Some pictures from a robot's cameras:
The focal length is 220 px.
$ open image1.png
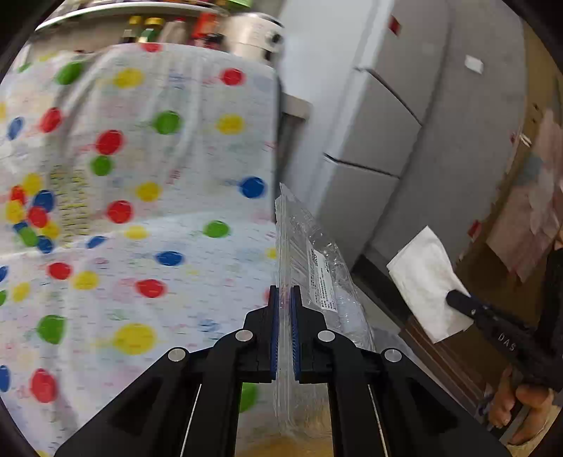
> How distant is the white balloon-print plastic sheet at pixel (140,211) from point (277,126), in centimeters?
31.4 cm
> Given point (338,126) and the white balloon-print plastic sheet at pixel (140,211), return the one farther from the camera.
Probably point (338,126).
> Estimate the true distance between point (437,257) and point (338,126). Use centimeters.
Somewhere around 42.8 cm.
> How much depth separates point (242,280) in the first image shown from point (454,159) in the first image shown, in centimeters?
By about 37.3 cm.
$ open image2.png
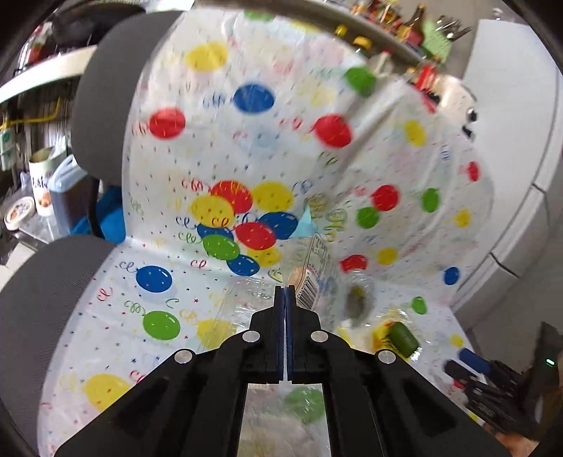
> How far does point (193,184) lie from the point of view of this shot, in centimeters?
23.5 cm, roughly.
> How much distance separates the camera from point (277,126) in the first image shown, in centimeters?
Around 40.5 cm.
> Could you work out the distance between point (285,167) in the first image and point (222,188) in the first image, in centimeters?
roughly 32.0 cm
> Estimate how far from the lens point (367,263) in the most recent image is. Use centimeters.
It's about 34.9 cm away.
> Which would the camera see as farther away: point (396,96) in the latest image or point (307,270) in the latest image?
Point (396,96) in the latest image sits farther back.
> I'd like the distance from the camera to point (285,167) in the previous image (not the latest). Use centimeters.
It's about 66.5 cm away.
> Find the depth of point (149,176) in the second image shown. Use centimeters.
Roughly 22.5 cm from the viewpoint.
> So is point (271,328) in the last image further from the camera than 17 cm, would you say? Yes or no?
No
